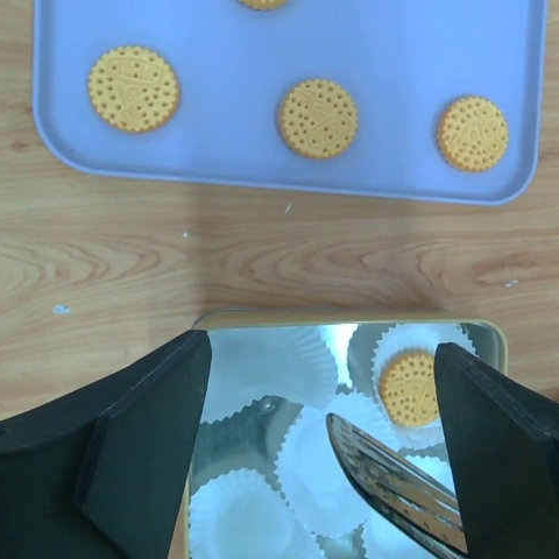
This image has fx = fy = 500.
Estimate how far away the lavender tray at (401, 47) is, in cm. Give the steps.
Actual span ~ 31.3 cm
Edges: (33, 103), (540, 103)
Span in the image = 540 - 33 = 507 px
Depth = focal length * actual span / span in the image = 500 * 31.3 / 507 = 30.9 cm
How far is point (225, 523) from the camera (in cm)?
30.3
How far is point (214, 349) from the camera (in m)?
0.287
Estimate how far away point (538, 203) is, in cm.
35.3
